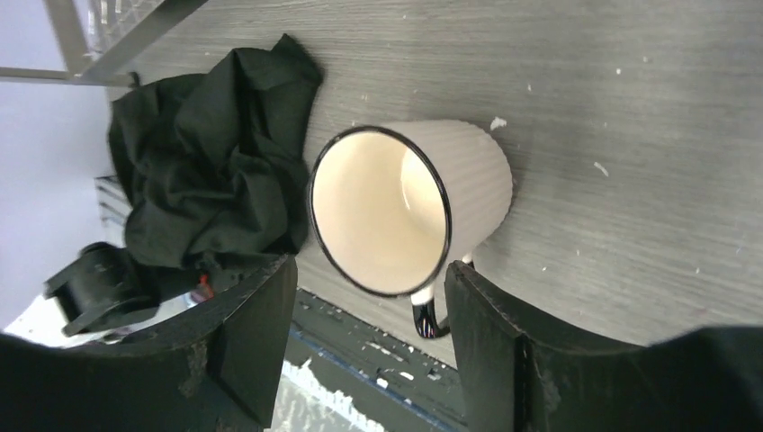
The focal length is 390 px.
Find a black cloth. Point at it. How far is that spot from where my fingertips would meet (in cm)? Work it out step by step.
Where the fingertips would meet: pixel (369, 268), depth ≈ 14.9 cm
Black cloth: pixel (208, 130), depth ≈ 33.7 cm
Ahead = object depth - fingertip depth = 33.7 - 14.9 = 18.8 cm
Right of the fingertips ≈ -14.4 cm
Down from the fingertips ≈ -9.6 cm
Distance = √(ahead² + right² + down²) = √(18.8² + (-14.4)² + (-9.6)²) = 25.6 cm
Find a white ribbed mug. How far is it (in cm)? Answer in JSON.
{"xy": [408, 195], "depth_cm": 24.6}
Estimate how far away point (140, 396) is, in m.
0.053
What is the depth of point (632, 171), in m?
0.206
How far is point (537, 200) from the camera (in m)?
0.239
